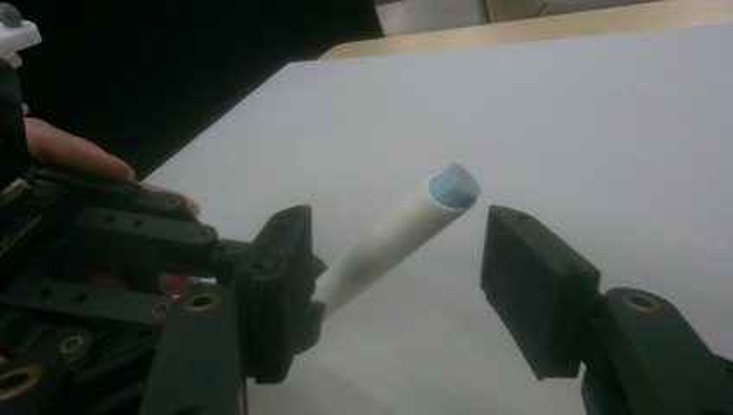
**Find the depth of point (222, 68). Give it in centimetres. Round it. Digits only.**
102

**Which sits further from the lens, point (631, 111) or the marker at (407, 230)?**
point (631, 111)

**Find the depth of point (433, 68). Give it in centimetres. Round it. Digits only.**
37

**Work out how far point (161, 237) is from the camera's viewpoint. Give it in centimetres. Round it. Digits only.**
13

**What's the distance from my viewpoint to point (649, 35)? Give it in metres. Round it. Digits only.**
0.27

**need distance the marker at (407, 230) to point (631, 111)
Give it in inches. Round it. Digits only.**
8

